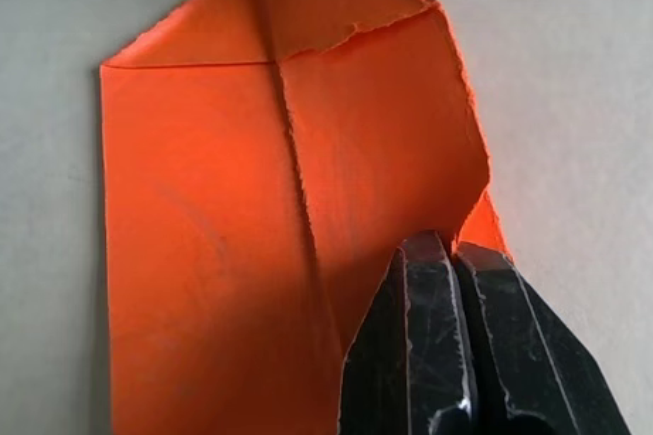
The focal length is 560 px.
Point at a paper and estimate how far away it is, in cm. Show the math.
Position in the image: (289, 121)
Edges: (106, 211), (476, 122)
Span in the image = sqrt((476 - 106)^2 + (211 - 122)^2) = 381 px
Real span ≈ 7.2 cm
Depth = focal length * real span / span in the image = 560 * 7.2 / 381 = 10.6 cm
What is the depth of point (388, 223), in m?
0.11
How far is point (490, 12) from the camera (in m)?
0.14
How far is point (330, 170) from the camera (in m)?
0.11
